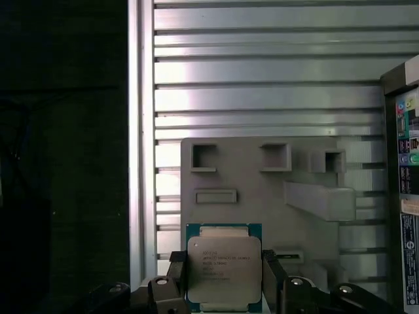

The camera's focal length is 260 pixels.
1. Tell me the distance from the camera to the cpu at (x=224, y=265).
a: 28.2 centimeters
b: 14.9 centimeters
b
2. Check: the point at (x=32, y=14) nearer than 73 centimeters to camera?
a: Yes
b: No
b
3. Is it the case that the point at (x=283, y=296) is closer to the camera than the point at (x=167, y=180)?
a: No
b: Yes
b
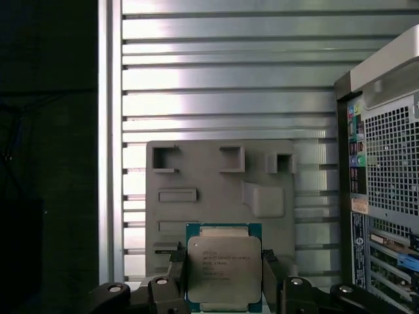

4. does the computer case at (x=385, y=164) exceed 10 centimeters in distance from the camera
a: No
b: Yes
b
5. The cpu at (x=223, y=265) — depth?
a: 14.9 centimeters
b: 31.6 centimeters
a
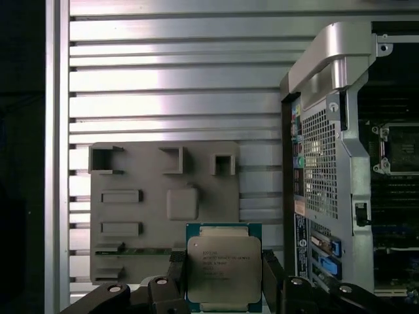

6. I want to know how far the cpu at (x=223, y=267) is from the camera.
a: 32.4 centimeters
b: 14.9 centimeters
b
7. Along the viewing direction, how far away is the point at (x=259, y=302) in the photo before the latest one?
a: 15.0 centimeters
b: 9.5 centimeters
a
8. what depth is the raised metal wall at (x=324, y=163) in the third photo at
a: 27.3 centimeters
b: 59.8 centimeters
a
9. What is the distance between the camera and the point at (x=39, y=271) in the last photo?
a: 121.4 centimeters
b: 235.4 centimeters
a
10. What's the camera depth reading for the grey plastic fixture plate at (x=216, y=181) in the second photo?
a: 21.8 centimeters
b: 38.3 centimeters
b
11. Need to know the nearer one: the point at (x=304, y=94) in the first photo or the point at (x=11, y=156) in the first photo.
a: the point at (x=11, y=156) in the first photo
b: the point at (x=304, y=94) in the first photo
b
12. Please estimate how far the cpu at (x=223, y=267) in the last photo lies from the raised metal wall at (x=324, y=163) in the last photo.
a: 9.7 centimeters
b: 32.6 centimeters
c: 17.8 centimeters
c
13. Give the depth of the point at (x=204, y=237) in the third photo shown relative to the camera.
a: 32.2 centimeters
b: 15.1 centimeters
b
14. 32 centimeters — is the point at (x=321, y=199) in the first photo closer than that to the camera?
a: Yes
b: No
a
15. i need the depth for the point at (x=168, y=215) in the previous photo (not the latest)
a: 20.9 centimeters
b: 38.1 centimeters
b
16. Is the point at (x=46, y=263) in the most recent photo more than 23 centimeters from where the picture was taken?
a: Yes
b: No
a
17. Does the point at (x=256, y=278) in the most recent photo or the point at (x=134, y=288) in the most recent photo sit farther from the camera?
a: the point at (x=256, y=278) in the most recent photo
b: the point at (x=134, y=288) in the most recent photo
b
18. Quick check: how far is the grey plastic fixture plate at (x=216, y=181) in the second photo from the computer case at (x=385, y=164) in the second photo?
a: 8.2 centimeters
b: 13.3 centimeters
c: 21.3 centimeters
c
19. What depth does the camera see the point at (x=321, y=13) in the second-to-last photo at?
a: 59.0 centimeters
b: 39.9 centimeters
b
